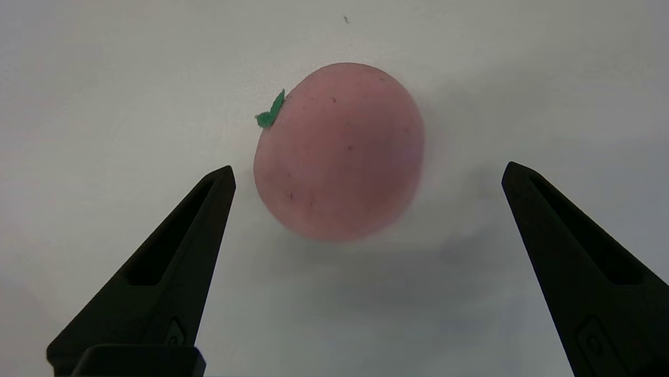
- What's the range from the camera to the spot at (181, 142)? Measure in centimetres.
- ~17.3 cm.
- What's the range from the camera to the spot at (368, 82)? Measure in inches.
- ~6.4 in.
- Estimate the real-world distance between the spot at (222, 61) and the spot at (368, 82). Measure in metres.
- ~0.070 m.
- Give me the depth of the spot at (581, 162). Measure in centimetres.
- ~17.4 cm.
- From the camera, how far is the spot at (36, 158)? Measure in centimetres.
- ~17.4 cm.
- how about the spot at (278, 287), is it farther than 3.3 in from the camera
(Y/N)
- Y.
